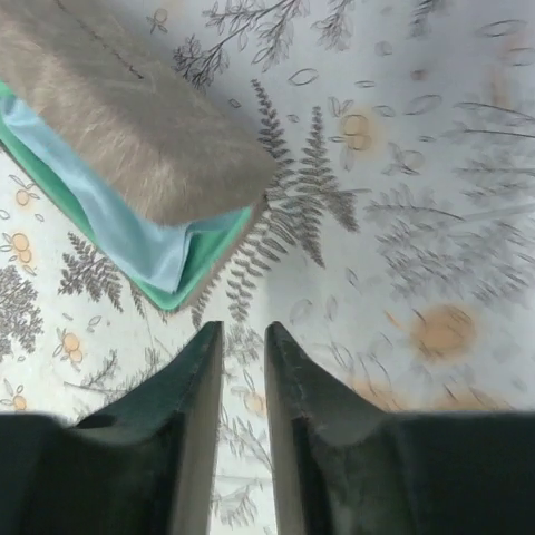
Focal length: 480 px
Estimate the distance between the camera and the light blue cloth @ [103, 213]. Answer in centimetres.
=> 20.4
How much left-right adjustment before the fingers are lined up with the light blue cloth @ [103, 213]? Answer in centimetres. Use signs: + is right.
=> -6.0
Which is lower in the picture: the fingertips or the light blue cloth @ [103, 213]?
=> the fingertips
